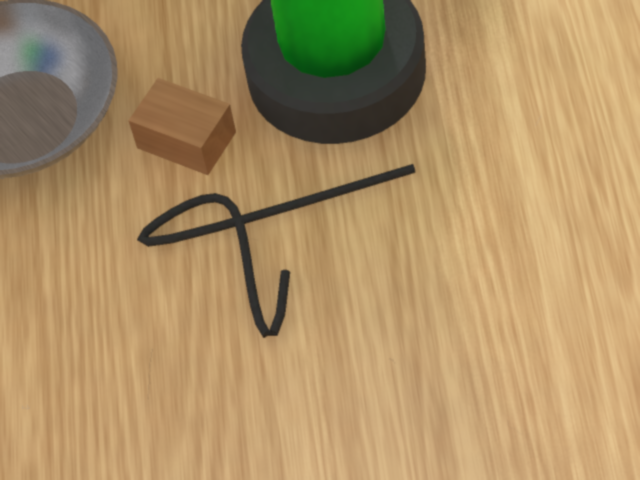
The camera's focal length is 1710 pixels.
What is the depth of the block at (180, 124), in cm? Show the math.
Physical span: about 5.2 cm
Edge pixels: (137, 108), (228, 143)
Apparent span = sqrt((228 - 137)^2 + (143 - 108)^2) = 97 px
Depth = focal length * physical span / apparent span = 1710 * 5.2 / 97 = 91.7 cm
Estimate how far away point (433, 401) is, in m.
0.82
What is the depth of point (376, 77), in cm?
89.1
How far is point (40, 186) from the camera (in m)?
0.92
